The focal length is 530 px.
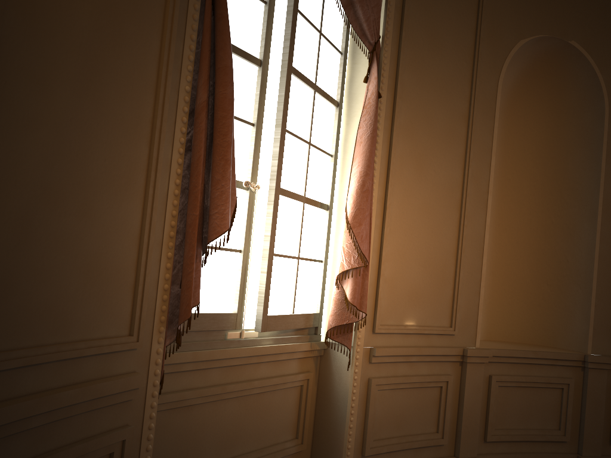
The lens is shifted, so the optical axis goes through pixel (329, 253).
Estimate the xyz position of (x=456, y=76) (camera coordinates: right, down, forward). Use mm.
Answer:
(828, -1155, 3455)

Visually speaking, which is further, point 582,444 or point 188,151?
point 582,444

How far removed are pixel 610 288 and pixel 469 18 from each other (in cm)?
216

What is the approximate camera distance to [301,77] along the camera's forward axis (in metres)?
2.75

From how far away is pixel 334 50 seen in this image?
10.1 ft

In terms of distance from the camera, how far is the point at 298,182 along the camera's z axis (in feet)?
9.25

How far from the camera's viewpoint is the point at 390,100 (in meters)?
3.12

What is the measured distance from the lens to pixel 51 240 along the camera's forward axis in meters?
1.46

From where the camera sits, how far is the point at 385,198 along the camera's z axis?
3.11 m

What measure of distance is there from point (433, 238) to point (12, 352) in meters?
2.53

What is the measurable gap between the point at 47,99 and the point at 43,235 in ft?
1.19

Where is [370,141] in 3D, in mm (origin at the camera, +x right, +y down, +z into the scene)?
(221, -614, 2907)

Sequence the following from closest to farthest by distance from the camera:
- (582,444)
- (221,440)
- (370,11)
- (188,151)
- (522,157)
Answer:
(188,151) → (221,440) → (370,11) → (582,444) → (522,157)

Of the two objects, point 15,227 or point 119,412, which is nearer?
point 15,227

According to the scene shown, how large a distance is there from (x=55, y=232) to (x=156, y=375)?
2.24 feet

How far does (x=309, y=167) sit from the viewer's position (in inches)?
115

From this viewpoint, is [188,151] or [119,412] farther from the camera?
[188,151]

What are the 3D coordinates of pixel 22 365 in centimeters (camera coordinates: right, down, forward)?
(-80, 29, 137)

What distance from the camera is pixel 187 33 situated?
1944mm

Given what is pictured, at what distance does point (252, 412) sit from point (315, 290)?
0.77 m

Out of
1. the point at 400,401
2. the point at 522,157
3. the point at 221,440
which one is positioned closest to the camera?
the point at 221,440

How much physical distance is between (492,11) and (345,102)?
1300mm

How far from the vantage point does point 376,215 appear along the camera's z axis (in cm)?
307
